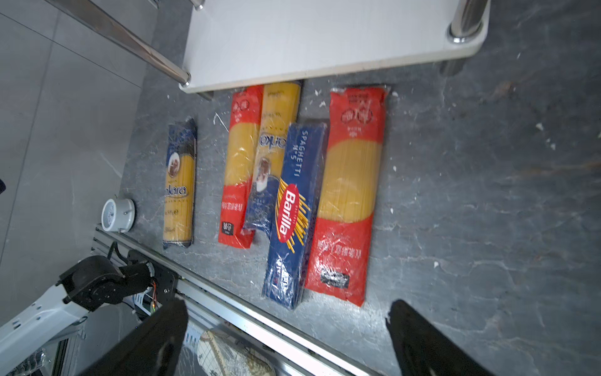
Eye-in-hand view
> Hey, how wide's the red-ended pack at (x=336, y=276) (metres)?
0.076 metres
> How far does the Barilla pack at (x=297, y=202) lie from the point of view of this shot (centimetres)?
31.7 centimetres
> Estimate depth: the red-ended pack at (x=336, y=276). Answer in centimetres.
29.2 centimetres
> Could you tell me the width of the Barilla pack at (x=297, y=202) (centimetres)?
6.3 centimetres
